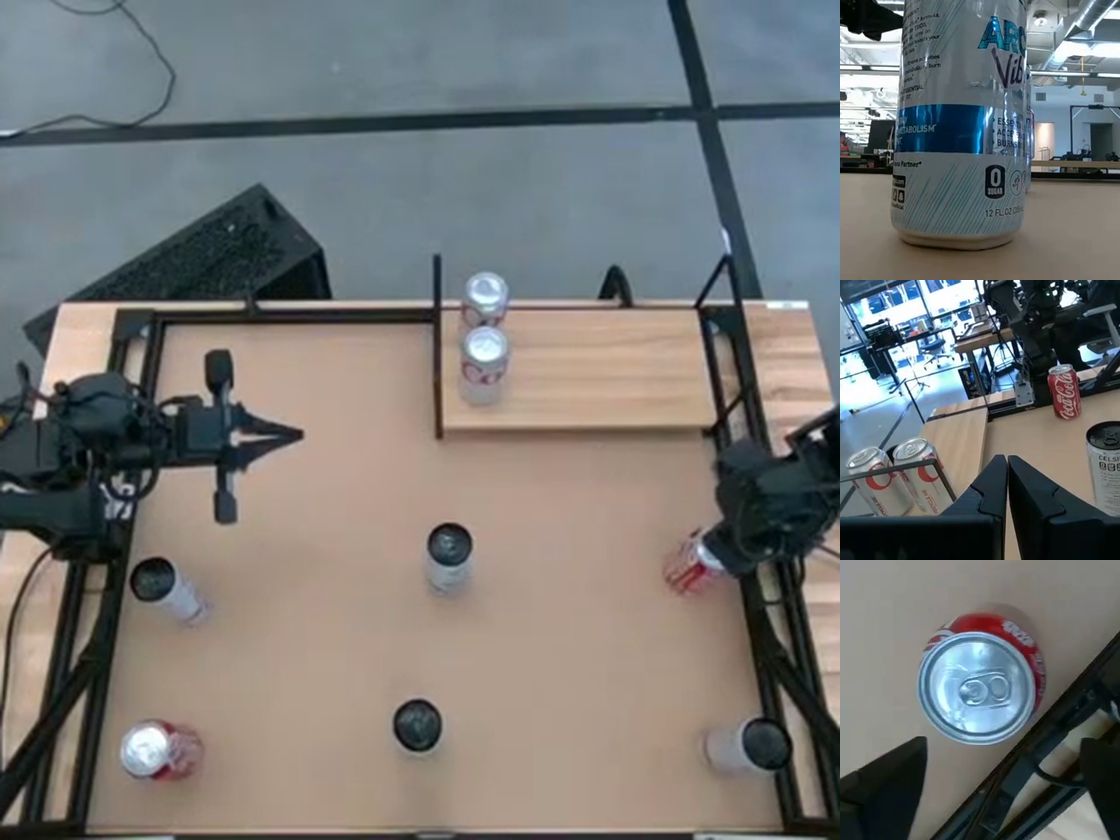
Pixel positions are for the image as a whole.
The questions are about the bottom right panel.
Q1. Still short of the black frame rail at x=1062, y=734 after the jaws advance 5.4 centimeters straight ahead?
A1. yes

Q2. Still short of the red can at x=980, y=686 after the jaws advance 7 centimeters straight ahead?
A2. no

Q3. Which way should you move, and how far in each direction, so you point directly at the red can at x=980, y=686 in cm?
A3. left 1.1 centimeters, up 1.6 centimeters

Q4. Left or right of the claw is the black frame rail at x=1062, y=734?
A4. right

